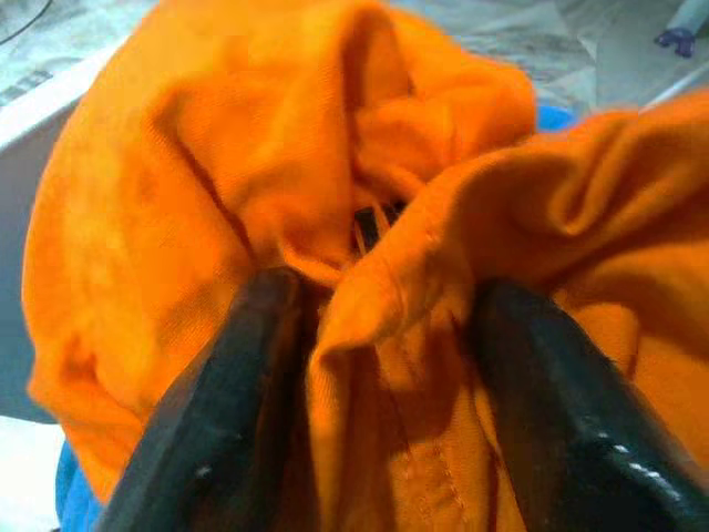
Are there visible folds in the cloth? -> Yes, the cloth is creased and folded.
How far away from the viewer does the spot at column 390, row 89 sit? In centimetres, please. -> 10.3 cm.
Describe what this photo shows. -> A bunched-up piece of orange fabric fills most of the view, with two dark gripper fingers reaching into it from the bottom. Bits of blue show beneath the fabric, and the background is pale and grey.
Along the viewing direction, how far away is the orange garment at column 366, row 166? In centimetres, please. -> 10.2 cm, roughly.
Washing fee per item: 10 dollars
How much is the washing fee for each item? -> 10 dollars
Identify whichever of the spot at column 32, row 74 and the spot at column 644, row 357 lies farther from the camera. -> My answer is the spot at column 32, row 74.
Can you tell how much farther the camera is from the spot at column 366, row 167 than from the spot at column 418, row 232? In centimetres, please. -> My estimate is 2.2 cm.
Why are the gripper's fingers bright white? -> They aren't white; they're black.
